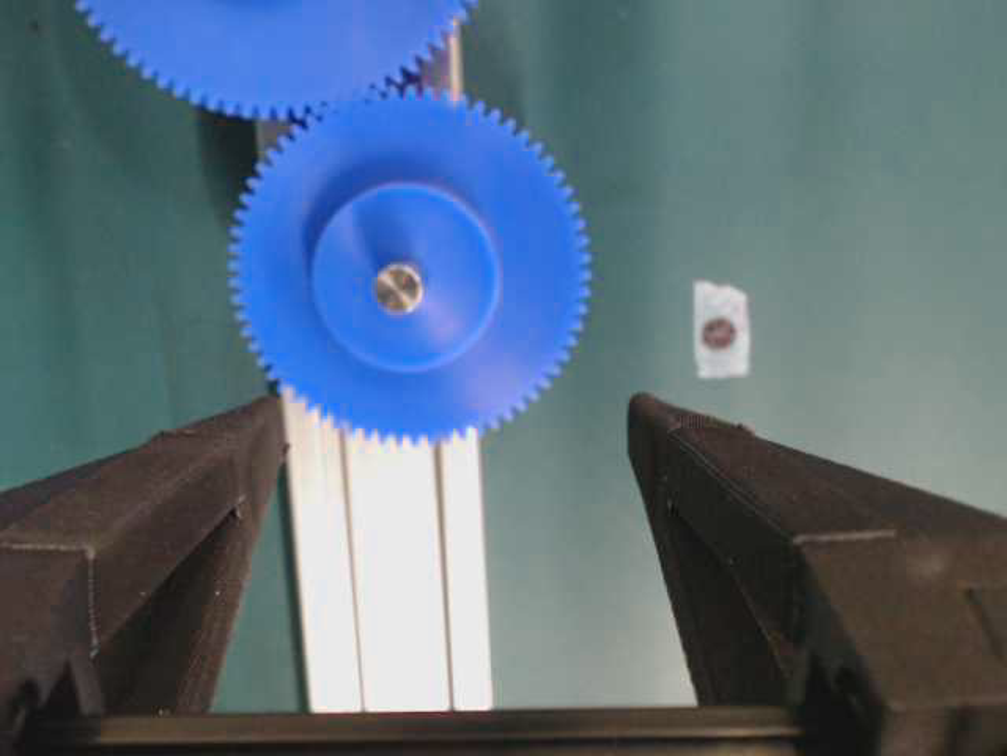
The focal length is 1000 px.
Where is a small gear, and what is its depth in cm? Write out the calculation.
Position in the image: (411, 266)
Edge pixels: (232, 266), (589, 266)
Size in the image = 589 − 232 = 357 px
Real size ≈ 9.8 cm
Distance = focal length × real size ÷ size in the image = 1000 × 9.8 ÷ 357 = 27.5 cm
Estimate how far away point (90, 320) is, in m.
0.341
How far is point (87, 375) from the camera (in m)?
0.346
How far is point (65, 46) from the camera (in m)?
0.322
